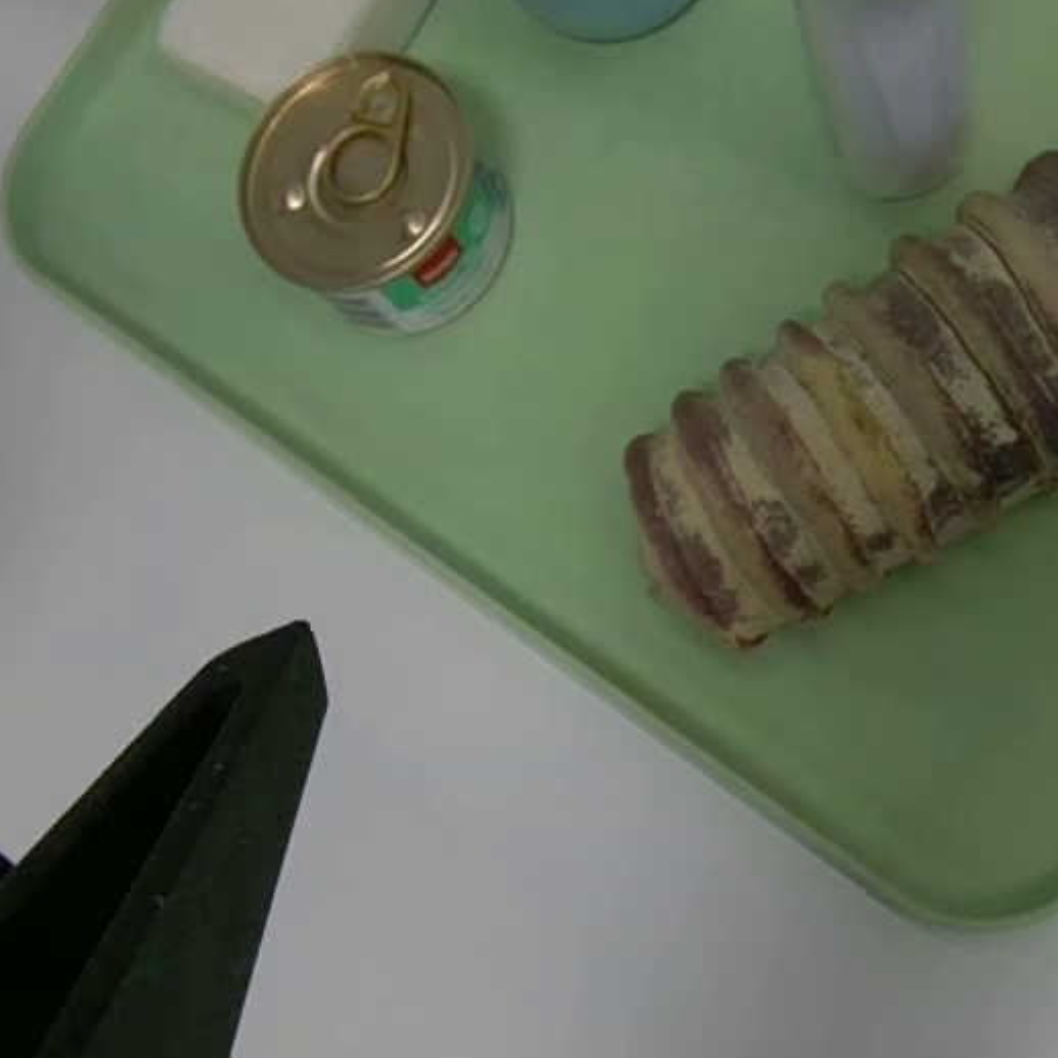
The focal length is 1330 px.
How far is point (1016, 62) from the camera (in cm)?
34.4
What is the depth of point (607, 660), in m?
0.349
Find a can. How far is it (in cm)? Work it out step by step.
Position in the image: (370, 188)
Edges: (264, 115), (501, 263)
Apparent size = sqrt((501 - 264)**2 + (263 - 115)**2) = 279 px
Actual size ~ 7.3 cm
Distance = focal length * actual size / apparent size = 1330 * 7.3 / 279 = 34.8 cm
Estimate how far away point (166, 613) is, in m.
0.383
